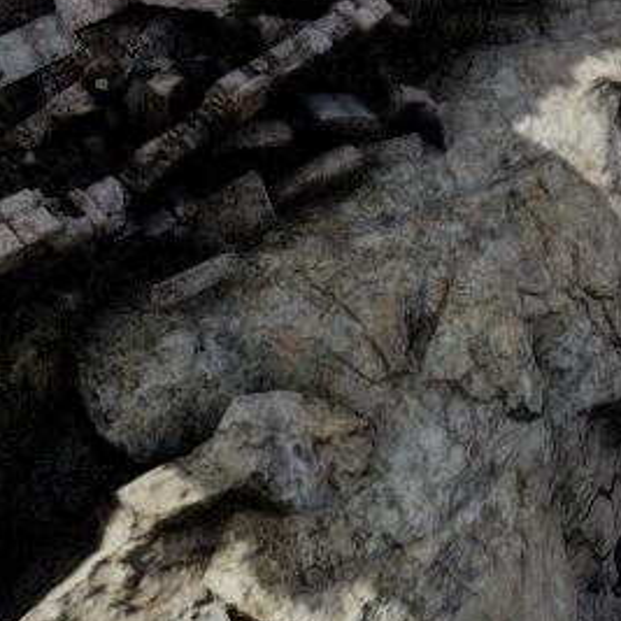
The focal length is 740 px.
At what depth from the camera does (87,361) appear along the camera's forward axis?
165 inches

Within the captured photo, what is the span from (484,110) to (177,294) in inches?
142

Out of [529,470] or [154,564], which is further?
[529,470]

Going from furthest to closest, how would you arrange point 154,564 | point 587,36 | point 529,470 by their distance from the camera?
point 587,36
point 529,470
point 154,564

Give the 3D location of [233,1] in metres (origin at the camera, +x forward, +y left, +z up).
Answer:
(5.31, 0.55, 2.06)

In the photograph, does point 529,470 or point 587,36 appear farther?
point 587,36

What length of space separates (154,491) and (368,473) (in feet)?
4.42

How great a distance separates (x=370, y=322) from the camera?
5011 mm

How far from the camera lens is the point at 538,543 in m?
5.29

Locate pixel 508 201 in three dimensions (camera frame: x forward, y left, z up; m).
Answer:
(6.39, -1.59, 0.85)

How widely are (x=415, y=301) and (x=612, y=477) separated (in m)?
3.02

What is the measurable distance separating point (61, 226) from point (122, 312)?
948 millimetres

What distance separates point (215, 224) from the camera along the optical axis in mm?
4921

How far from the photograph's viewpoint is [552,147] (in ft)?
22.4

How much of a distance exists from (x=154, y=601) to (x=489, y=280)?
339cm

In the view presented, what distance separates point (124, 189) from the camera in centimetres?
428

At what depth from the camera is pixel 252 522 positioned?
4025 millimetres

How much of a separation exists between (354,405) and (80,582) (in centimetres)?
196

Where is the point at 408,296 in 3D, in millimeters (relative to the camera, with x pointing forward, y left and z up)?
(5207, -649, 60)

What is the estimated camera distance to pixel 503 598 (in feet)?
15.1

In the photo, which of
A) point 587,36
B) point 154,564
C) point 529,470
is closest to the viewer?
point 154,564

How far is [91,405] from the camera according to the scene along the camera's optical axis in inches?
161
